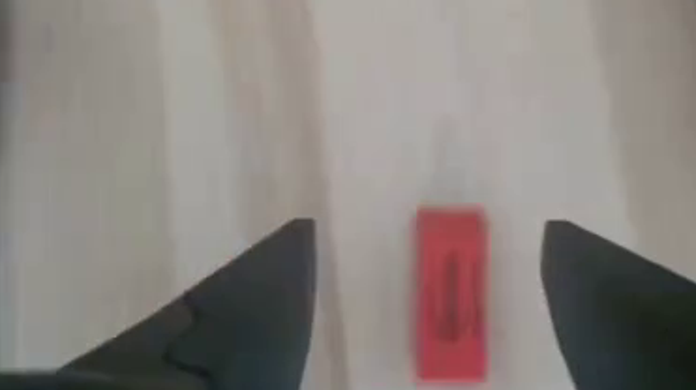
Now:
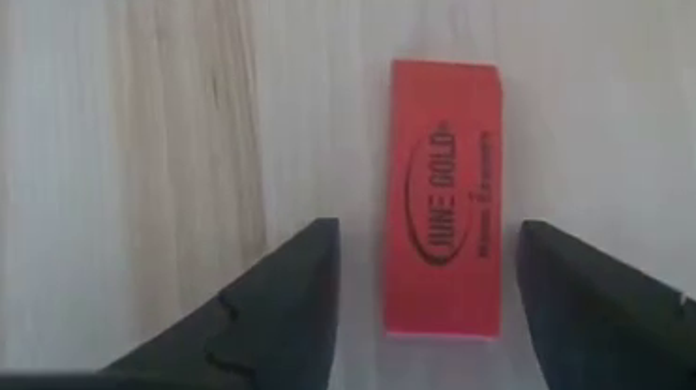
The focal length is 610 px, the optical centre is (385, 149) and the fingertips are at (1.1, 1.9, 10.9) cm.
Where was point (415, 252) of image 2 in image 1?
[435, 333]
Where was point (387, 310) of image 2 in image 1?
[419, 367]
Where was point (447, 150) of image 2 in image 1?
[453, 272]
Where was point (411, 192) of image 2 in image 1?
[432, 296]
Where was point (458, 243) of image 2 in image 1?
[461, 329]
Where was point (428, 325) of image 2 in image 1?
[444, 375]
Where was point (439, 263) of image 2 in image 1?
[450, 340]
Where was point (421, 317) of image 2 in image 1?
[440, 371]
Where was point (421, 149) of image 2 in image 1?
[436, 268]
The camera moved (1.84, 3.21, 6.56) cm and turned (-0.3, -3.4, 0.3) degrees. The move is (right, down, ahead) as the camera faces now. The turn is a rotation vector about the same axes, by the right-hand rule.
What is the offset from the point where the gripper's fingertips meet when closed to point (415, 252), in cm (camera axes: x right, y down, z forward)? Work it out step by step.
Match in image 1: (435, 333)
Lens distortion: small
Corrected for the turn = (435, 333) rotated by (0.3, 3.4, -0.3) degrees = (473, 330)
Parallax in y = 330 - 252 = 78 px
Pixels from centre = 330 - 149 = 181 px
Depth = (focal length · move down - pixels from centre · move ahead) / parallax = (610 · 3.21 - 181 · 6.56) / 78 = (1958.1 - 1187.36) / 78 = 770.74 / 78 = 9.9 cm
Right of the camera = (x - centre x) · depth / focal length = (415 - 385) · 9.9 / 610 = 0.5 cm
Down from the camera = (y - centre y) · depth / focal length = (252 - 149) · 9.9 / 610 = 1.7 cm
Offset = (right, down, depth) - fingertips = (0.5, 1.7, 9.9) - (1.1, 1.9, 10.9) = (-0.6, -0.2, -1.0) cm
Between the fingers? yes
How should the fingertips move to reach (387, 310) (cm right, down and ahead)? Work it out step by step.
Match in image 1: (419, 367)
Lens distortion: small
Corrected for the turn = (419, 367) rotated by (0.3, 3.4, -0.3) degrees = (457, 364)
Parallax in x = 457 - 387 = 70 px
Pixels from centre = 457 - 385 = 72 px
Depth = (focal length · move right - pixels from centre · move ahead) / parallax = (610 · 1.84 - 72 · 6.56) / 70 = (1122.4 - 472.32) / 70 = 650.08 / 70 = 9.3 cm
Right of the camera = (x - centre x) · depth / focal length = (387 - 385) · 9.3 / 610 = 0.0 cm
Down from the camera = (y - centre y) · depth / focal length = (310 - 149) · 9.3 / 610 = 2.5 cm
Offset = (right, down, depth) - fingertips = (0.0, 2.5, 9.3) - (1.1, 1.9, 10.9) = (-1.1, 0.6, -1.6) cm
Between the fingers? yes
